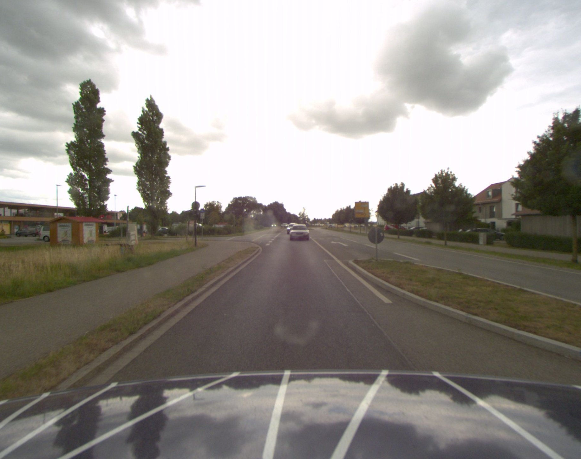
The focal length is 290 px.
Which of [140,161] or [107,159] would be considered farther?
[107,159]

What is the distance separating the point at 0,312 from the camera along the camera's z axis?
573cm

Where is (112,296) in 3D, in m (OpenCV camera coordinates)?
(-4.23, 1.59, 6.82)

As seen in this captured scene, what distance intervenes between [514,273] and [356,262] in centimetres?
529

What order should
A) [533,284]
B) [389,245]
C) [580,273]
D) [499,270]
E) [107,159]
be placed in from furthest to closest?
[107,159], [389,245], [580,273], [499,270], [533,284]

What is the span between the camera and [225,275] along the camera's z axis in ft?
29.1

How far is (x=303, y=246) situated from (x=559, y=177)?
545 inches

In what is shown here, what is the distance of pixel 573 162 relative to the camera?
41.2 ft

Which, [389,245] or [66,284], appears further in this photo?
[389,245]

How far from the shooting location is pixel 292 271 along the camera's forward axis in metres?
10.2

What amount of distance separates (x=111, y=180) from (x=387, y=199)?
3290 cm

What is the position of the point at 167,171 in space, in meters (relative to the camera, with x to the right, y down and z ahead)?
(-13.68, -6.39, 31.87)

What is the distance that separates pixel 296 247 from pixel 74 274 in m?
13.1

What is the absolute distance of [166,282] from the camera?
8356 millimetres

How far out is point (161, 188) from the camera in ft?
99.2

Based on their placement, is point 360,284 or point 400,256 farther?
point 400,256

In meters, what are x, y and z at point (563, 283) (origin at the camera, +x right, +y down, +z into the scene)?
(7.69, 1.51, 8.25)

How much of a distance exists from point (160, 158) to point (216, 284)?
2704 centimetres

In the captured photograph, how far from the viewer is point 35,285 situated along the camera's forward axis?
304 inches

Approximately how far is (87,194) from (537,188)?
1455 inches

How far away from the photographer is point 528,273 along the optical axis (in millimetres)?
9897

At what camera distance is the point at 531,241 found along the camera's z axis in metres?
23.5

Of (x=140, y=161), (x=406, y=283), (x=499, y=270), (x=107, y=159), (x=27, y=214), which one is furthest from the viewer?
(x=27, y=214)
